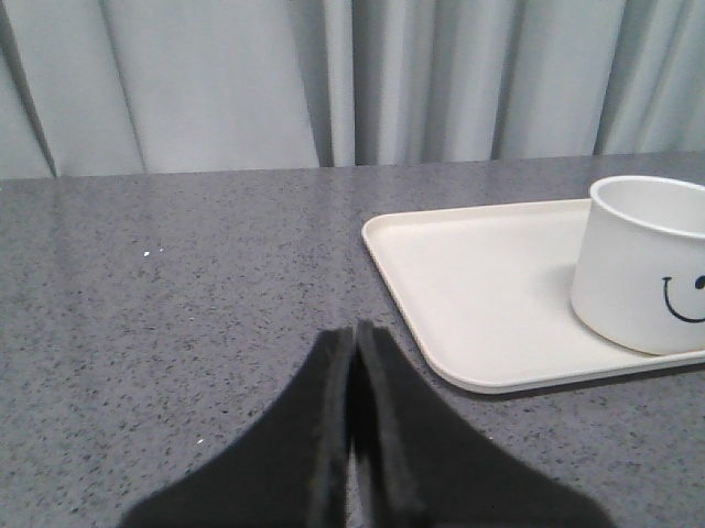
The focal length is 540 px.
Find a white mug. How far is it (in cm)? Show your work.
Position in the image: (637, 292)
Edge pixels: (637, 176), (637, 350)
Size in pixels = 350 - 176 = 174 px
Physical size: about 11.2 cm
Distance from the camera = focal length * physical size / size in pixels = 540 * 11.2 / 174 = 34.8 cm
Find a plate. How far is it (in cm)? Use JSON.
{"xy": [478, 277], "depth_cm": 40.8}
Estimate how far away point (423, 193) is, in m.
0.553
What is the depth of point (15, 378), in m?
0.305
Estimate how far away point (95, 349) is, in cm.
32.8
